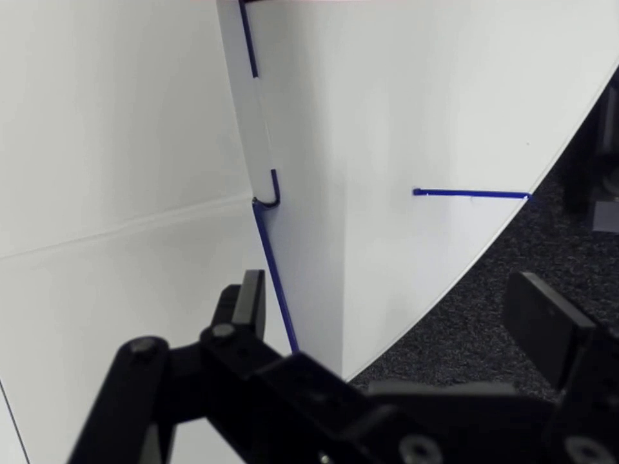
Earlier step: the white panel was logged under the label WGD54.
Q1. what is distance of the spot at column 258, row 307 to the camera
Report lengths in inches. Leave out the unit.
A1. 5.2

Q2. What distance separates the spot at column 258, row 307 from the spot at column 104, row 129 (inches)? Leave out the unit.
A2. 8.3

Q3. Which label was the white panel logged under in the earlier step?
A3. WGD54

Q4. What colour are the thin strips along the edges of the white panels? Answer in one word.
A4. Blue

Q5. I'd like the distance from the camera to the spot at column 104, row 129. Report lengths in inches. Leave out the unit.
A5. 11.2

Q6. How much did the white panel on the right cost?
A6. Can't tell from the photo.

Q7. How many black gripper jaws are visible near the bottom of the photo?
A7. There are two black gripper jaws.

